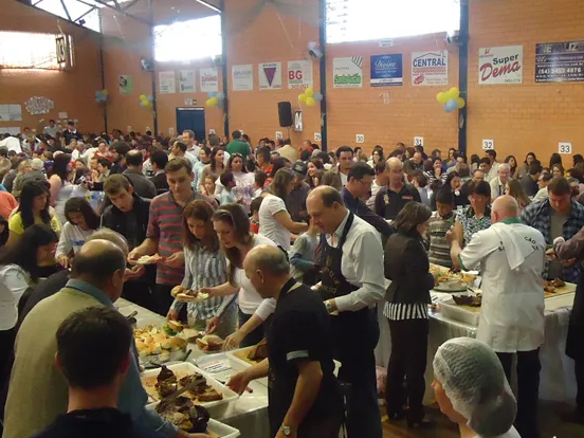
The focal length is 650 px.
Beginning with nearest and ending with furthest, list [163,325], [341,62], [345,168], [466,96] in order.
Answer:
1. [163,325]
2. [345,168]
3. [466,96]
4. [341,62]

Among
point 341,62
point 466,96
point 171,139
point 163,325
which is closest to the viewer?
point 163,325

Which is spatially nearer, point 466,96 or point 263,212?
point 263,212

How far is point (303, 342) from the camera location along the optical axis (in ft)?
8.16

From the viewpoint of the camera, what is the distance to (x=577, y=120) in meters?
9.96

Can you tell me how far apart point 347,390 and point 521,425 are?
64.6 inches

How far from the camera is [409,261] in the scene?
406 centimetres

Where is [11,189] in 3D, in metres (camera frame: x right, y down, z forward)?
(-3.29, -0.34, 7.65)

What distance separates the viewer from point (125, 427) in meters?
1.51

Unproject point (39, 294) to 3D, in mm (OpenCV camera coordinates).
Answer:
(-994, 298, 2578)

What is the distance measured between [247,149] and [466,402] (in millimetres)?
9165

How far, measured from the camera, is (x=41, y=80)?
19.8 m

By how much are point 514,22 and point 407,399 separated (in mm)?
7883

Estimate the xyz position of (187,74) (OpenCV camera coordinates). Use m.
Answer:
(-2.81, -3.90, 17.56)

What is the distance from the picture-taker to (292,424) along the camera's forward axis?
2.51 m

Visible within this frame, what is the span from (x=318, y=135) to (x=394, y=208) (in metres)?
7.74

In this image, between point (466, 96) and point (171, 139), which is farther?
point (171, 139)

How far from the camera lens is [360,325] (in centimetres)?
338

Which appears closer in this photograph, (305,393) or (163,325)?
(305,393)

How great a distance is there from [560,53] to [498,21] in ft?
3.95

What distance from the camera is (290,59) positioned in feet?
47.7

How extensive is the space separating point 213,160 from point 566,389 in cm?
478

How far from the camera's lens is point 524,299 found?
148 inches
